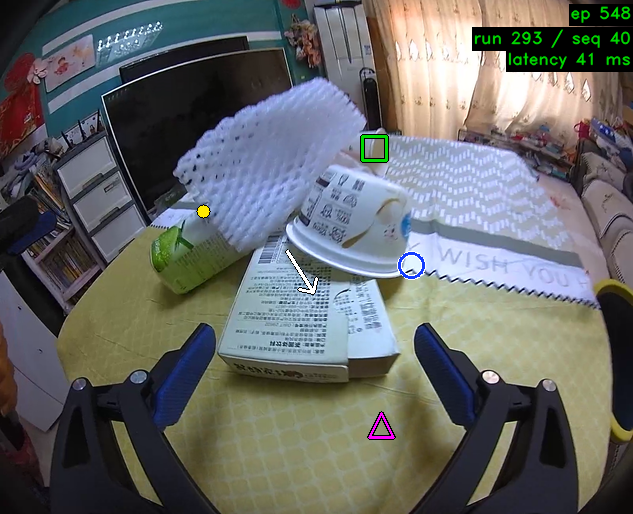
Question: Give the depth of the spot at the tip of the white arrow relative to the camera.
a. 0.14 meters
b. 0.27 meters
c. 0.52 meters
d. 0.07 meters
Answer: a

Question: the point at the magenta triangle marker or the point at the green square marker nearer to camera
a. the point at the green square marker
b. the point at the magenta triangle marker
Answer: b

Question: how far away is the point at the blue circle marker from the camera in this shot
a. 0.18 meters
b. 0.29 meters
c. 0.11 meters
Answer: a

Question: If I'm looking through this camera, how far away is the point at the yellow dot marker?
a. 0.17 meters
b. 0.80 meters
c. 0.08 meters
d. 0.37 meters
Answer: a

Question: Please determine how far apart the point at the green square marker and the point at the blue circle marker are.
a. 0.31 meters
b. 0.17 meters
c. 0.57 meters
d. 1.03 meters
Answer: b

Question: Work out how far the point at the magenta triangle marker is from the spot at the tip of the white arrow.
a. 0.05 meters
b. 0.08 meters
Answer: b

